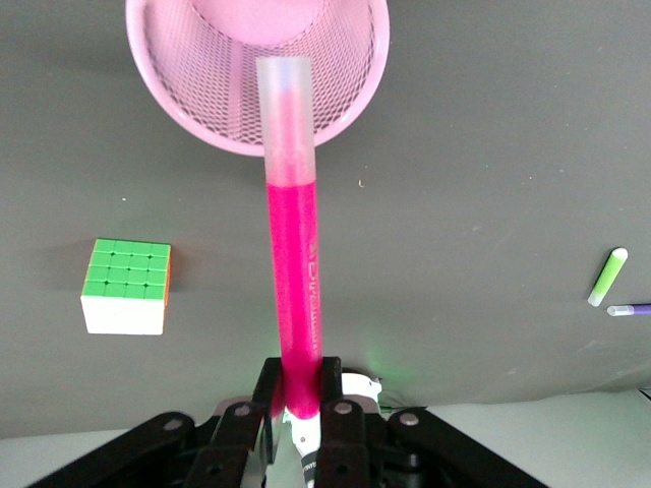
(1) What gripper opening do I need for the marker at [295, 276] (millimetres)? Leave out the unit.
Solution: 15
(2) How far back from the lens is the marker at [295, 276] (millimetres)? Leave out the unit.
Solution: 128
